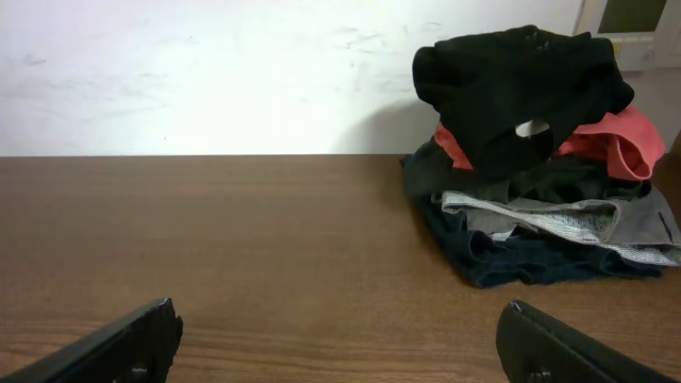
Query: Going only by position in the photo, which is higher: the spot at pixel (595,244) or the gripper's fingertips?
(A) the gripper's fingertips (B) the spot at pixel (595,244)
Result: (B)
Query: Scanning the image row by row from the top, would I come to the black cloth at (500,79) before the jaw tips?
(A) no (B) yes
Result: (B)
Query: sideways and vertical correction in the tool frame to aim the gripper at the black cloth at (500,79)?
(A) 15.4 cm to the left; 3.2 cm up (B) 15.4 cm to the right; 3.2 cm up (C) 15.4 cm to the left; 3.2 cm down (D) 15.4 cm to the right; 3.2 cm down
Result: (B)
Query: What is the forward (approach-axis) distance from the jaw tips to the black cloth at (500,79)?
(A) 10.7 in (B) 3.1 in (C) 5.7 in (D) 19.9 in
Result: (A)
